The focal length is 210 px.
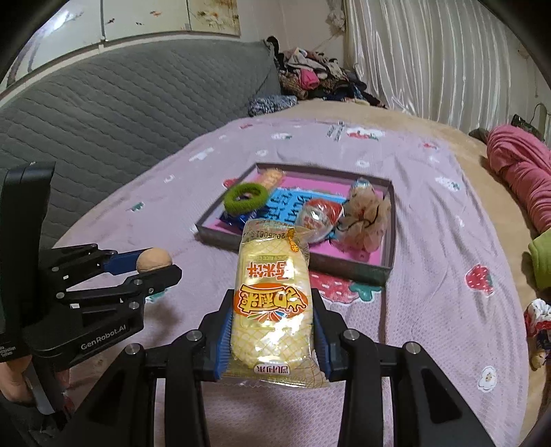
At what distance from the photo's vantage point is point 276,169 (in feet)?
1.421

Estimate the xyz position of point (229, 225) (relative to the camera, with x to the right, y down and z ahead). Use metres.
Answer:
(-0.077, -0.027, 0.359)

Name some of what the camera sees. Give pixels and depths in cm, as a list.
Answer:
- rice cracker packet (272, 303): 9.6 cm
- tray (387, 272): 23.0 cm

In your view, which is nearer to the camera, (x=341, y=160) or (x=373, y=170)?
(x=373, y=170)

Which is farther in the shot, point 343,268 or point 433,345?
point 343,268

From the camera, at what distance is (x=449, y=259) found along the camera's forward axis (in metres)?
0.242

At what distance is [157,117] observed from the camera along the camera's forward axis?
2.119 feet

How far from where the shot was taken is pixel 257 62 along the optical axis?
1.102 m

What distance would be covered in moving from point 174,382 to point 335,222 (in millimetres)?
284

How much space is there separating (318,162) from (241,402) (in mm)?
490

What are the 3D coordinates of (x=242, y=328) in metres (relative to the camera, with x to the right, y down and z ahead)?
(-0.014, 0.040, 0.088)

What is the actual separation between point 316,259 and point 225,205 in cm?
17.1

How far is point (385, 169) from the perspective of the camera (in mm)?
430

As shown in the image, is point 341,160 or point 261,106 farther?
point 261,106

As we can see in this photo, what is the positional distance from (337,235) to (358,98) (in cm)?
186.4

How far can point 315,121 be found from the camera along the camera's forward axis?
773 mm

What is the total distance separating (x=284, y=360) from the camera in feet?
0.257

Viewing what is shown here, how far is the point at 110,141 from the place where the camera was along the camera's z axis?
504mm
